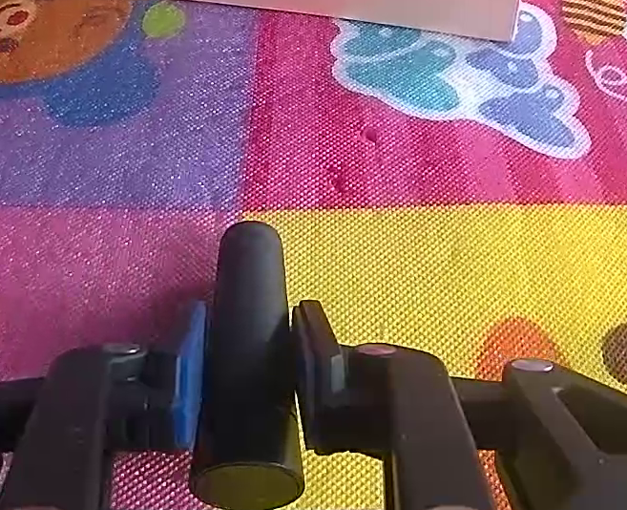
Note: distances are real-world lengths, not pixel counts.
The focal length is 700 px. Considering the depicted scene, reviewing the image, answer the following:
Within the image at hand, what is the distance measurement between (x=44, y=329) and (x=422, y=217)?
0.113m

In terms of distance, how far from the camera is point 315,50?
262mm

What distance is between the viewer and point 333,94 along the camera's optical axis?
245 mm

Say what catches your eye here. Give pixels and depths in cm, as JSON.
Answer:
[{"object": "black cylinder", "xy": [247, 344], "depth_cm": 13.1}]

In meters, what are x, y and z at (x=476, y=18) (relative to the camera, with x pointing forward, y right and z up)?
(0.258, 0.064, 0.088)

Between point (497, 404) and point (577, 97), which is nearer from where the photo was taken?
point (497, 404)

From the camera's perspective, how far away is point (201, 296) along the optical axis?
19.4 cm

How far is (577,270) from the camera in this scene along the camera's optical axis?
0.198m

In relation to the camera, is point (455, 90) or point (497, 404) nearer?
point (497, 404)

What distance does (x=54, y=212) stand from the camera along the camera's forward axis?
0.212 meters

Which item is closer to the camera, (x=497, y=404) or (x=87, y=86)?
(x=497, y=404)

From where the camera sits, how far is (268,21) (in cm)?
27.3

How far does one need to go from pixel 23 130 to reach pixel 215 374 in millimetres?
153

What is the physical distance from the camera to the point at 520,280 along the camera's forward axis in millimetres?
196

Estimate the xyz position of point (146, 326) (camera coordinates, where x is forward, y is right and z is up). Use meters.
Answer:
(0.188, -0.044, -0.020)

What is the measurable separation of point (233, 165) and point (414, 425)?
0.156 m

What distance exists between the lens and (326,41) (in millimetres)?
265

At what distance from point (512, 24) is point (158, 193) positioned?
147 millimetres
